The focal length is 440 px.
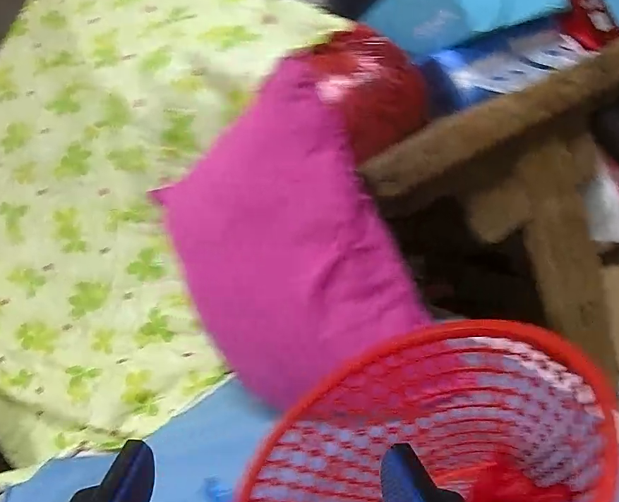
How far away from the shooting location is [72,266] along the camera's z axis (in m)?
1.064

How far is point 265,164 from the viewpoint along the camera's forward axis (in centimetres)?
39.4

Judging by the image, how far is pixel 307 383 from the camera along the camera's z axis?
0.448 metres

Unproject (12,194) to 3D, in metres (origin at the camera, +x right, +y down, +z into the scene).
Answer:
(-0.840, -0.201, 1.037)

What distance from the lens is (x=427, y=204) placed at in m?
0.456

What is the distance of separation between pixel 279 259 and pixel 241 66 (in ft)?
1.263

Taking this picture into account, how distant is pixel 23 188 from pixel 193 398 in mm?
777

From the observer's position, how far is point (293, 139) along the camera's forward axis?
0.370 m

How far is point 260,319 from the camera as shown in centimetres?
45.5

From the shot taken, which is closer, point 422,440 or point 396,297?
point 422,440

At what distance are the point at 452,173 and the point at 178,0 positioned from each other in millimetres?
771

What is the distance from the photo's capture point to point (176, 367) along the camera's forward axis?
0.975 metres

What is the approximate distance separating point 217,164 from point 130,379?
728mm

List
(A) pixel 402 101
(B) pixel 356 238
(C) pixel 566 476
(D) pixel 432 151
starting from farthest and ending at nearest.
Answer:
(A) pixel 402 101, (D) pixel 432 151, (B) pixel 356 238, (C) pixel 566 476

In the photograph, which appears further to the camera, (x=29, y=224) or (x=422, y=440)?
(x=29, y=224)

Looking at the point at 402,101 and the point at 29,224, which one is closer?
the point at 402,101

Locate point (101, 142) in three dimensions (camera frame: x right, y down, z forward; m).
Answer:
(-0.558, -0.322, 1.078)

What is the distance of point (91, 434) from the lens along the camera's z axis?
2.895ft

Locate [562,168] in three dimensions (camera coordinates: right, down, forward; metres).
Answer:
(0.334, -0.122, 0.499)

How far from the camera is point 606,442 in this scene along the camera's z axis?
0.520 feet

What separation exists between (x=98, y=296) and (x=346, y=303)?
91.0cm

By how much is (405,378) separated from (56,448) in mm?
1129

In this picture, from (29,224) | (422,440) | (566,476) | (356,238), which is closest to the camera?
(566,476)
